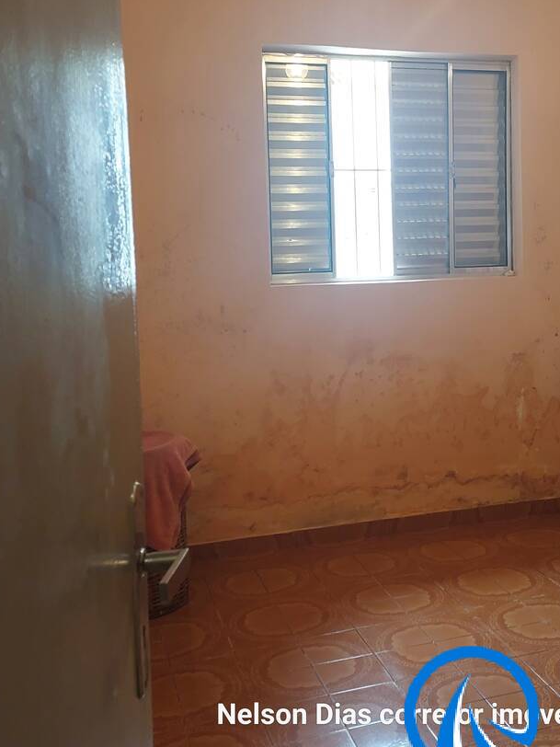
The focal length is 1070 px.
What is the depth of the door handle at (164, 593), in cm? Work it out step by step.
Edges: (140, 481), (144, 697)
True size ≈ 21.3 cm
Size in pixels = √((144 − 140)² + (697 − 481)²) = 216 px
Depth = focal length × true size ÷ size in pixels = 1070 × 21.3 ÷ 216 = 105.5 cm
